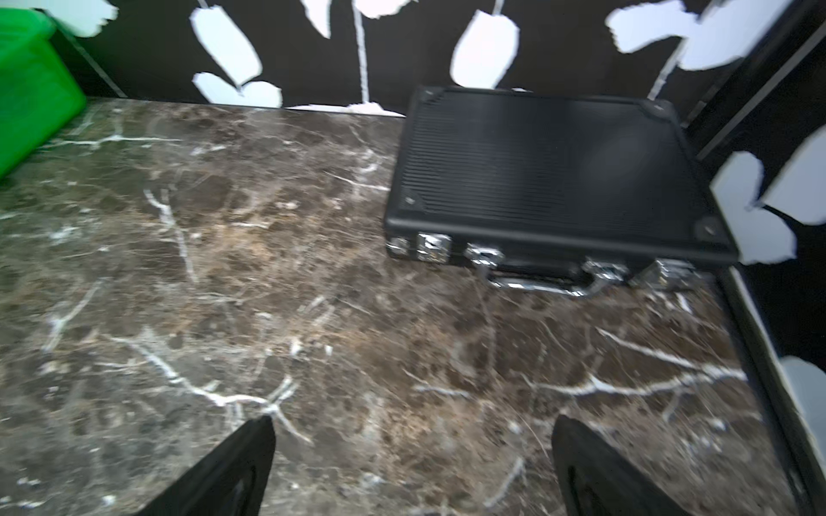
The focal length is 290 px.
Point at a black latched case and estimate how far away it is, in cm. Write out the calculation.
Position in the image: (557, 183)
Endpoints: (393, 178), (711, 198)
Apparent span = sqrt((711 - 393)**2 + (198 - 178)**2) = 319 px
Real span ~ 29.0 cm
Depth = focal length * real span / apparent span = 290 * 29.0 / 319 = 26.4 cm
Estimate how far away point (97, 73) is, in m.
0.447
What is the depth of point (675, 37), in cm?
33.1
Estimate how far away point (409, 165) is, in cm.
28.6
